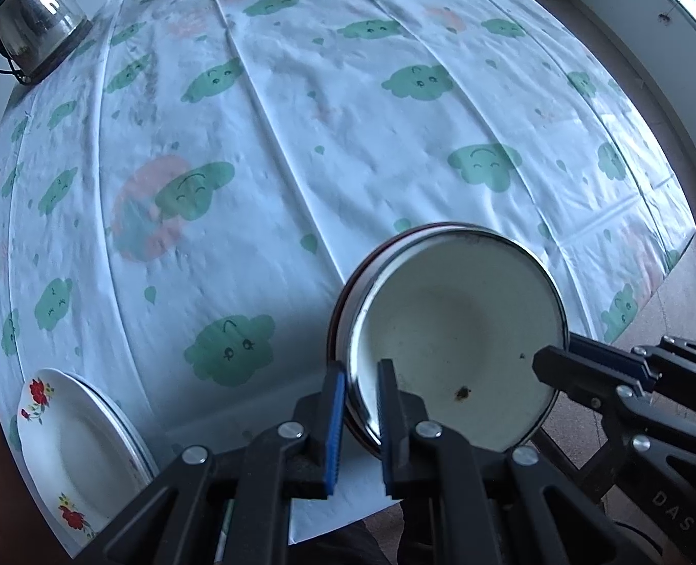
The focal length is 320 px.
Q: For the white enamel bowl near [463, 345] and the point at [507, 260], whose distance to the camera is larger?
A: The white enamel bowl near [463, 345].
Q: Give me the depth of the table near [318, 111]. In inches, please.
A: 8.8 inches.
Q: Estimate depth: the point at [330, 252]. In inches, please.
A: 8.0 inches.
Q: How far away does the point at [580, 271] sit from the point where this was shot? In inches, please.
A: 8.1 inches.
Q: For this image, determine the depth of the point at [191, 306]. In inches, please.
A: 7.7 inches.
